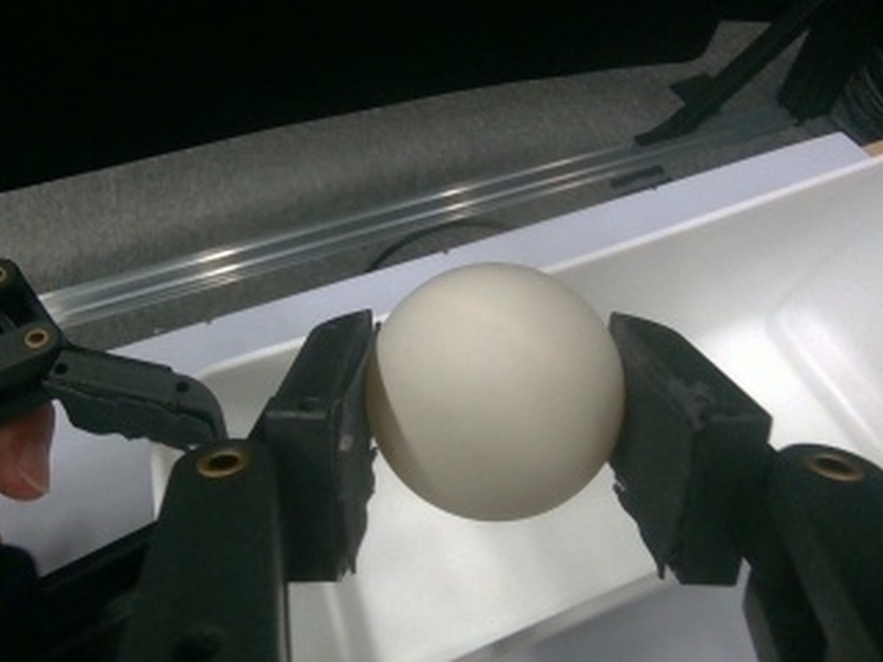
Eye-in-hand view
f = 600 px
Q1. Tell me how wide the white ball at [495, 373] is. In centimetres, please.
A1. About 3.8 cm across.

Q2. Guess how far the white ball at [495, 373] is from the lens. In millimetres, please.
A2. Roughly 86 mm from the viewpoint.

